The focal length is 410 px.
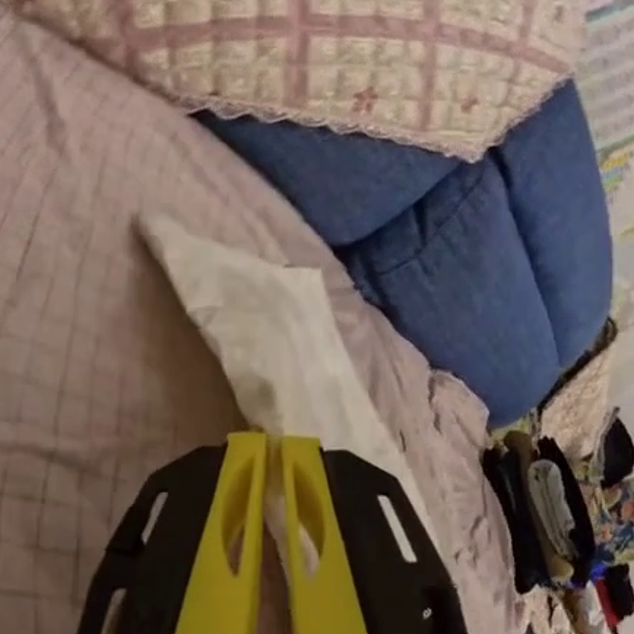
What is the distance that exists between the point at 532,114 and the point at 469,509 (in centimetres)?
105.7

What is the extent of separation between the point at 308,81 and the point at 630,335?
3.462 meters

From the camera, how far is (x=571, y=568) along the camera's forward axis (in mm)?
1151

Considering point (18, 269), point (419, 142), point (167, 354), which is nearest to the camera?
point (18, 269)

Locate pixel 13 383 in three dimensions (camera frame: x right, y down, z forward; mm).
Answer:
(-199, 32, 223)

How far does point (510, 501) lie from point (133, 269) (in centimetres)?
153.6

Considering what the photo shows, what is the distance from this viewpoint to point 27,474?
0.653ft

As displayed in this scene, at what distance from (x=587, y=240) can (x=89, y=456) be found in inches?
60.63

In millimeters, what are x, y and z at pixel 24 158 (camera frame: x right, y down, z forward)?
(-262, -167, 321)

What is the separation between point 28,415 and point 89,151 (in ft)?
1.033

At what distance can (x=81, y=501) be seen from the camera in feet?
0.719

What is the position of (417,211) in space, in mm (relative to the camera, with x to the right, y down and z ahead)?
(233, -255, 966)

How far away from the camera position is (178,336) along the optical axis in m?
0.387

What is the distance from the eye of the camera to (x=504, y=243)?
3.496 feet

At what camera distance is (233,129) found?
636mm

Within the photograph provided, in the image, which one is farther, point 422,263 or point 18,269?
point 422,263

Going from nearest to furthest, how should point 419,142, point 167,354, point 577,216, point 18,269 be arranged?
point 18,269 < point 167,354 < point 419,142 < point 577,216

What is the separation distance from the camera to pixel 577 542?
1.133 metres

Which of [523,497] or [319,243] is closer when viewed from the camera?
[319,243]

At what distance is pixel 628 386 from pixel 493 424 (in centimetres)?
263.3

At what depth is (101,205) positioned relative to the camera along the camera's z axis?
1.255 feet

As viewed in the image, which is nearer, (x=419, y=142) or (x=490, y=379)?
(x=419, y=142)

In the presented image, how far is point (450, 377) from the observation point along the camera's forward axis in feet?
4.283
